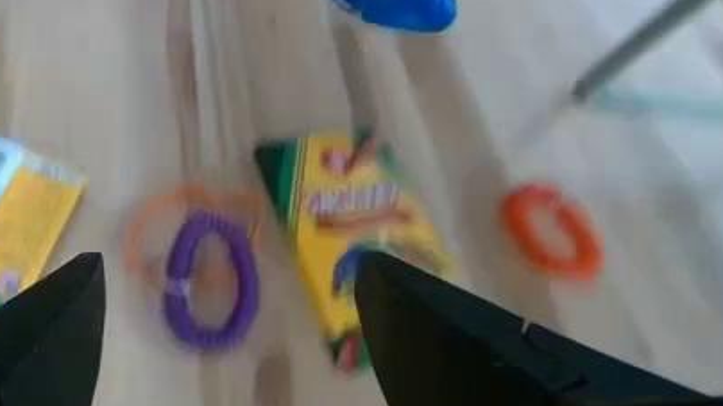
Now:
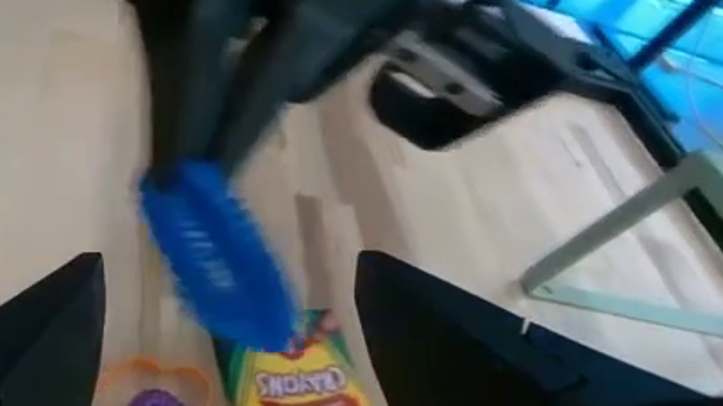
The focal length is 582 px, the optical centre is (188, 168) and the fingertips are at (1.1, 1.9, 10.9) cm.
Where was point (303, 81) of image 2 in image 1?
out of view
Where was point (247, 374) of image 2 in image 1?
[298, 193]
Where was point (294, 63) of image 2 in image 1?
out of view
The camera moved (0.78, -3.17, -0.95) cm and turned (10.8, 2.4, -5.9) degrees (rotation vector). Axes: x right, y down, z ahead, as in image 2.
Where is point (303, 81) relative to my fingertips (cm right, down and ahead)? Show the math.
In image 1: out of view, so can't triangulate
Estimated depth ≈ 13.8 cm
Right of the camera = (x - centre x) × depth / focal length = (303 - 188) × 13.8 / 582 = 2.7 cm
Down from the camera = (y - centre y) × depth / focal length = (81 - 168) × 13.8 / 582 = -2.1 cm
Offset = (right, down, depth) - fingertips = (2.7, -2.1, 13.8) - (1.1, 1.9, 10.9) = (1.6, -4.0, 2.9) cm
If I closed now, would that point be between the fingertips? no
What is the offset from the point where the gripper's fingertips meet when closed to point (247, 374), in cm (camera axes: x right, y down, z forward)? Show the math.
In image 1: (298, 193)
Lens distortion: small
Without the rotation = (298, 193) rotated by (-10.8, -2.4, 5.9) degrees = (267, 315)
Shift in y = 315 - 374 = -59 px
Pixels from centre = 315 - 168 = 147 px
Depth = (focal length × move down - pixels from centre × move ahead) / shift = (582 × (-3.17) - 147 × (-0.95)) / (-59) = (-1844.94 - (-139.65)) / (-59) = -1705.29 / (-59) = 28.9 cm
Right of the camera = (x - centre x) × depth / focal length = (247 - 188) × 28.9 / 582 = 2.9 cm
Down from the camera = (y - centre y) × depth / focal length = (374 - 168) × 28.9 / 582 = 10.2 cm
Offset = (right, down, depth) - fingertips = (2.9, 10.2, 28.9) - (1.1, 1.9, 10.9) = (1.8, 8.3, 18.0) cm
If I closed now, would that point be between the fingertips? no
